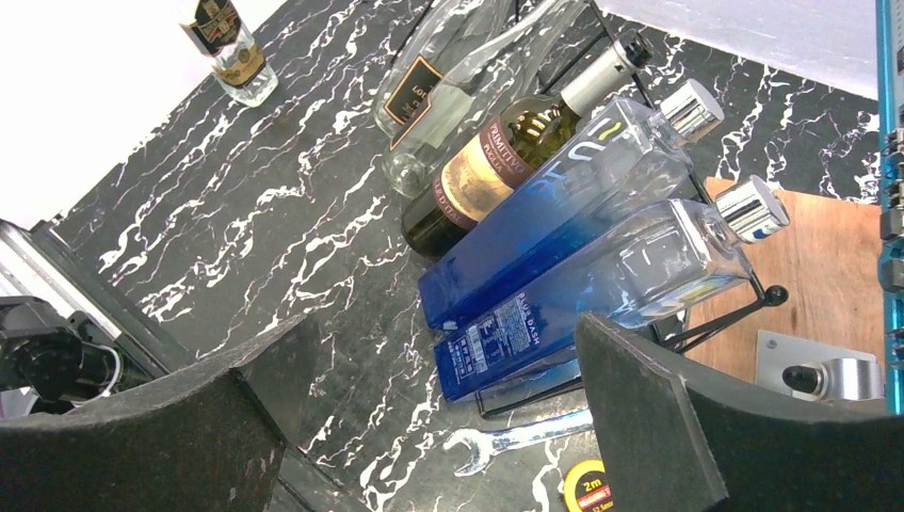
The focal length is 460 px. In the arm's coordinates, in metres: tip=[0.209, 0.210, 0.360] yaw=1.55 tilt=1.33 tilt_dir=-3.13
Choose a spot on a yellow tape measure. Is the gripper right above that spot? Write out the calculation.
Yellow tape measure: pixel (594, 482)
Going straight down, the gripper lands at: (498, 431)
Error right in the image ≈ 0.083 m
Error up in the image ≈ -0.047 m
Image right, in the arm's axes = (cos(yaw), sin(yaw)) = (cos(1.55), sin(1.55)) = (0.021, 1.000)
Image up, in the arm's axes = (-sin(yaw), cos(yaw)) = (-1.000, 0.021)
Move = error right * image right + error up * image up = 0.083 * (0.021, 1.000) + (-0.047) * (-1.000, 0.021) = (0.049, 0.082) m
New position = tip + move = (0.209, 0.210) + (0.049, 0.082) = (0.258, 0.292) m
Distance to move = sqrt(0.049^2 + 0.082^2) = 0.096 m
Lined up (within 0.02 m)? 0.096 >= 0.02, so no
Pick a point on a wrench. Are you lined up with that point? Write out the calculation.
Wrench: pixel (487, 443)
Going straight down, the gripper lands at: (498, 431)
Error right in the image ≈ -0.012 m
Error up in the image ≈ -0.010 m
Image right, in the arm's axes = (cos(yaw), sin(yaw)) = (cos(1.55), sin(1.55)) = (0.021, 1.000)
Image up, in the arm's axes = (-sin(yaw), cos(yaw)) = (-1.000, 0.021)
Move = error right * image right + error up * image up = -0.012 * (0.021, 1.000) + (-0.010) * (-1.000, 0.021) = (0.010, -0.012) m
New position = tip + move = (0.209, 0.210) + (0.010, -0.012) = (0.219, 0.198) m
Distance to move = sqrt(0.010^2 + (-0.012)^2) = 0.016 m
Lined up (within 0.02 m)? 0.016 < 0.02, so yes
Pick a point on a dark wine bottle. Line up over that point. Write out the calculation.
Dark wine bottle: pixel (526, 133)
Going straight down, the gripper lands at: (498, 431)
Error right in the image ≈ 0.044 m
Error up in the image ≈ 0.224 m
Image right, in the arm's axes = (cos(yaw), sin(yaw)) = (cos(1.55), sin(1.55)) = (0.021, 1.000)
Image up, in the arm's axes = (-sin(yaw), cos(yaw)) = (-1.000, 0.021)
Move = error right * image right + error up * image up = 0.044 * (0.021, 1.000) + 0.224 * (-1.000, 0.021) = (-0.223, 0.049) m
New position = tip + move = (0.209, 0.210) + (-0.223, 0.049) = (-0.014, 0.259) m
Distance to move = sqrt((-0.223)^2 + 0.049^2) = 0.228 m
Lined up already (within 0.02 m)? 0.228 >= 0.02, so no
